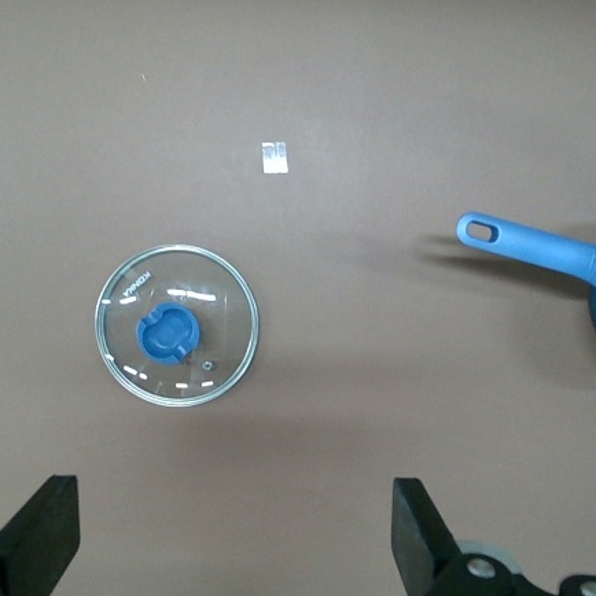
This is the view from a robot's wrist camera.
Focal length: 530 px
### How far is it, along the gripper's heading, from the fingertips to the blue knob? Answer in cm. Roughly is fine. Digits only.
36

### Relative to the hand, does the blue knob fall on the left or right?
left

